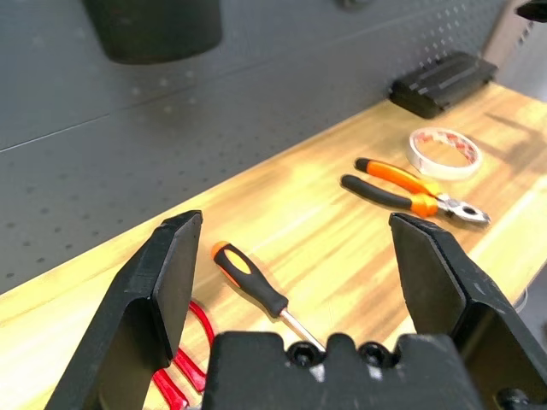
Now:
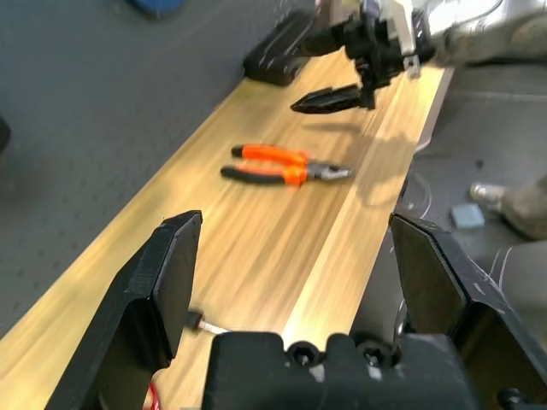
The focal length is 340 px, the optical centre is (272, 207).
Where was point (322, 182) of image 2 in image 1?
[453, 221]
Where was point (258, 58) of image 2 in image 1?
[410, 83]
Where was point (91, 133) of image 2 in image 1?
[244, 90]
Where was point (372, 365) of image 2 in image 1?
on the gripper
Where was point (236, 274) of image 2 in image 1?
[332, 279]
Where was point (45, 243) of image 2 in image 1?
[164, 176]
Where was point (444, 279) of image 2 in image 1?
on the gripper
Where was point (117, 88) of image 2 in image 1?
[283, 57]
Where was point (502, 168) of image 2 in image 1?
out of view
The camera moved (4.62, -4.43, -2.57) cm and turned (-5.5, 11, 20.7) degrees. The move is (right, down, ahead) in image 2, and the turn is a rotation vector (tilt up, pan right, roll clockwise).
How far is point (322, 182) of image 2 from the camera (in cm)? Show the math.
Same point in image 1: (453, 221)
Lens distortion: small
Corrected for the turn = (453, 221) rotated by (5.5, -11, -20.7) degrees = (367, 140)
Parallax in x = 367 - 322 = 45 px
Pixels from centre = 367 - 272 = 95 px
Depth = (focal length * move right - pixels from centre * move ahead) / parallax = (340 * 4.62 - 95 * (-2.57)) / 45 = (1570.8 - (-244.15)) / 45 = 1814.95 / 45 = 40.3 cm
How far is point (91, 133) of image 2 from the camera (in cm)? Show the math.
Same point in image 1: (244, 90)
Lens distortion: small
Corrected for the turn = (244, 90) rotated by (5.5, -11, -20.7) degrees = (125, 78)
Parallax in y = 78 - 133 = -55 px
Pixels from centre = 78 - 207 = -129 px
Depth = (focal length * move down - pixels from centre * move ahead) / parallax = (340 * (-4.43) - (-129) * (-2.57)) / (-55) = (-1506.2 - 331.53) / (-55) = -1837.73 / (-55) = 33.4 cm
